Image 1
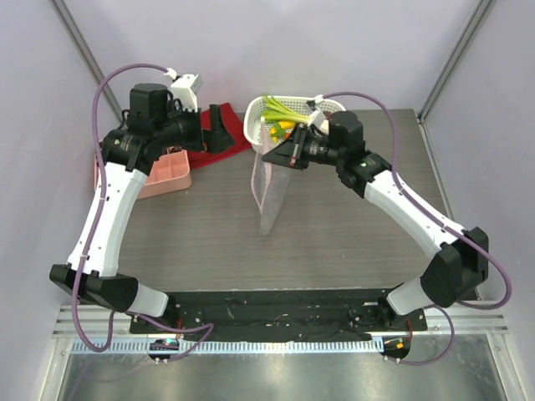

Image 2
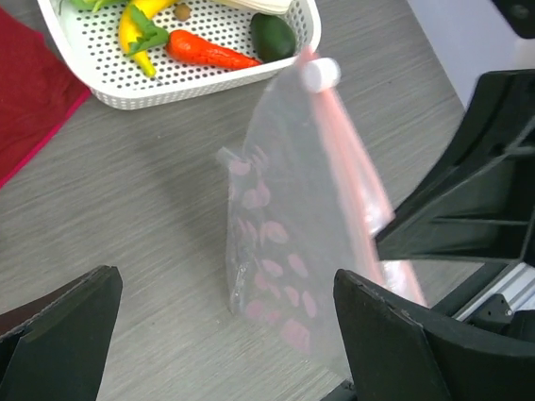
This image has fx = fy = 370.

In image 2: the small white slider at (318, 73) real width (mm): 19
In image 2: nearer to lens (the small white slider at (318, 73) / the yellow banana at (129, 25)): small white slider
